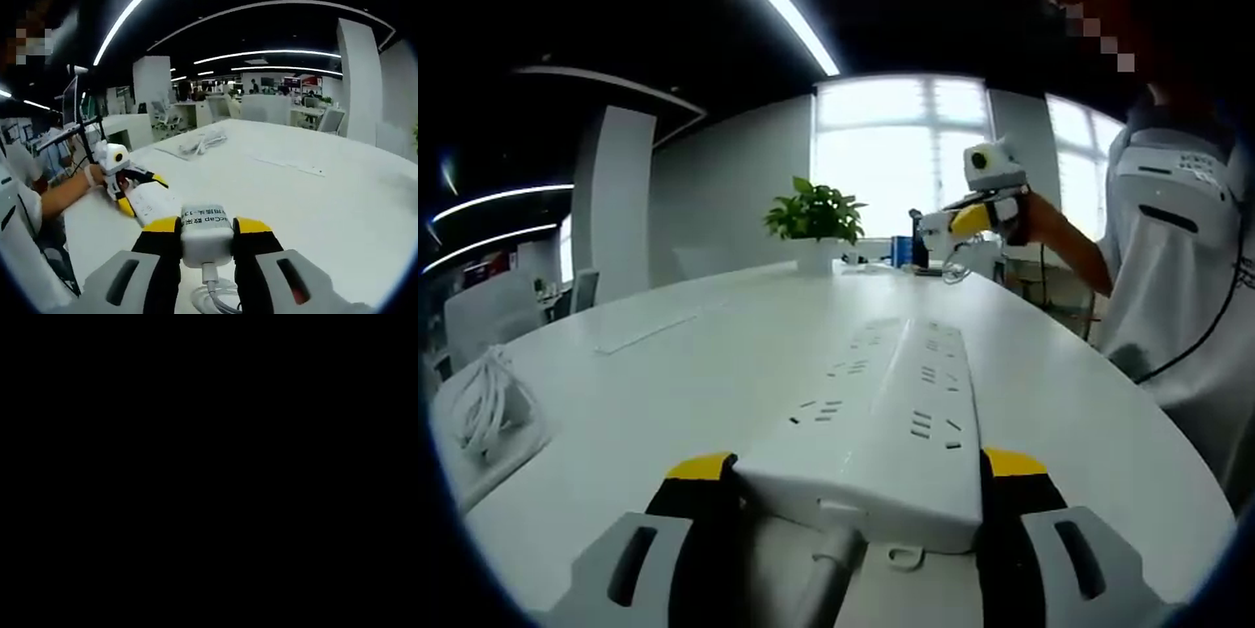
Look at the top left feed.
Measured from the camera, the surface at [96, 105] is 1.242 metres away.
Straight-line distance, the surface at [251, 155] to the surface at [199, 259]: 0.484 metres.
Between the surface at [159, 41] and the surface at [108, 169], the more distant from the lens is the surface at [159, 41].
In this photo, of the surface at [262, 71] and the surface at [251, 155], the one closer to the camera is the surface at [251, 155].
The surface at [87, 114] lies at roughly 1.149 metres from the camera.
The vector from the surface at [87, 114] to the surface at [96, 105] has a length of 0.161 metres.
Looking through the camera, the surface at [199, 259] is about 0.087 metres away.
